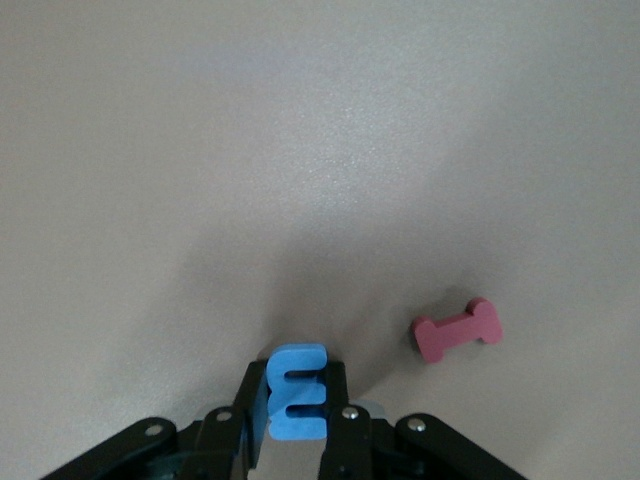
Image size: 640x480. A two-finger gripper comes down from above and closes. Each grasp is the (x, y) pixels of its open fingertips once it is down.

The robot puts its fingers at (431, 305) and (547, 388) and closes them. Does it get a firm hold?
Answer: No

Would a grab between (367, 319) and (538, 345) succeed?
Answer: Yes

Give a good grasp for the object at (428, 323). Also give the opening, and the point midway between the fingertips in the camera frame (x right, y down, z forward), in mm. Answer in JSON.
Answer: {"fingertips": [[378, 348], [528, 303]], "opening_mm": 61, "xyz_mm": [51, 33, 151]}

